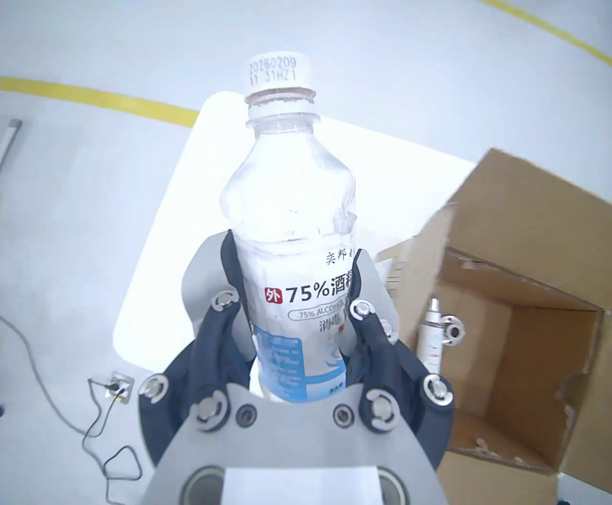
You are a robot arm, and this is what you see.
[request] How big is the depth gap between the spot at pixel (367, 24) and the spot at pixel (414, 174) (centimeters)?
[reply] 75.4 centimeters.
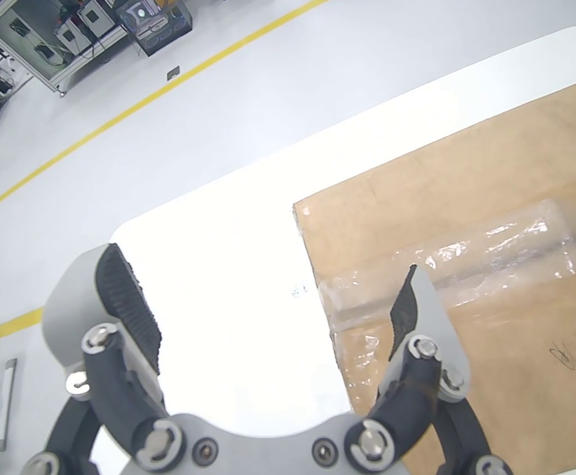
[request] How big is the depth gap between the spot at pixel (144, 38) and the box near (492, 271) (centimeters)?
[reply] 205.8 centimeters.
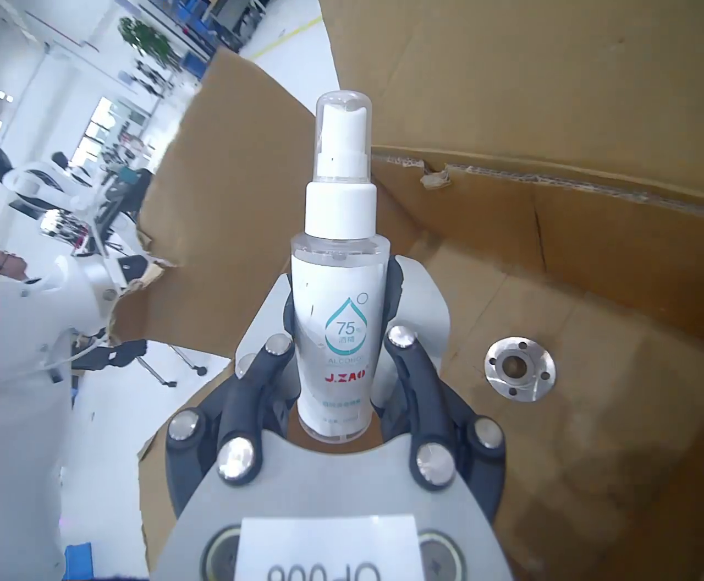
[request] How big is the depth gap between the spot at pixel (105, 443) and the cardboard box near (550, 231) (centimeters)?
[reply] 245.0 centimeters.
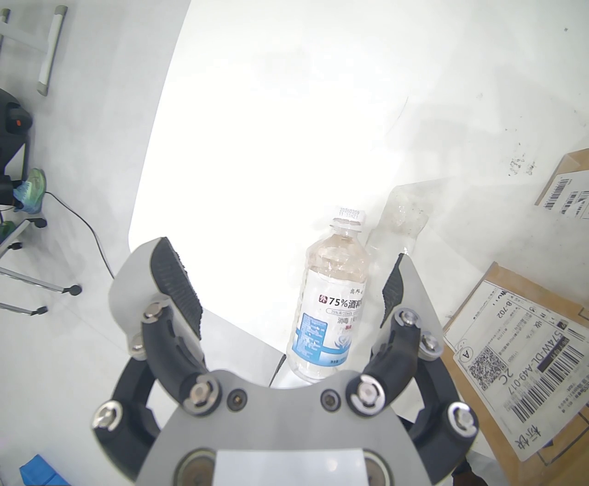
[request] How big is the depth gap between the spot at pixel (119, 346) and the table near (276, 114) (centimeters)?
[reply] 101.8 centimeters.
